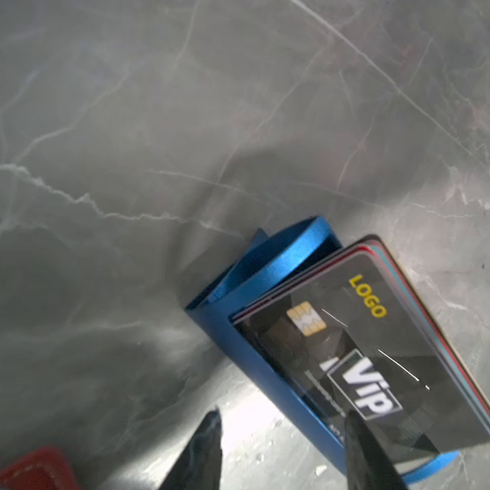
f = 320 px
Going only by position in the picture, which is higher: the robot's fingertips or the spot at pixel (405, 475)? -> In the picture, the robot's fingertips appear higher than the spot at pixel (405, 475).
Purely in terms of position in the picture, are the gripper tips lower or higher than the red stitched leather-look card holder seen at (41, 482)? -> In the picture, the gripper tips appear higher than the red stitched leather-look card holder seen at (41, 482).
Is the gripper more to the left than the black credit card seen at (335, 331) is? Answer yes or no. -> Yes
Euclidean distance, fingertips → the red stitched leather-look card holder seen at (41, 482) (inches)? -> 3 inches, roughly.
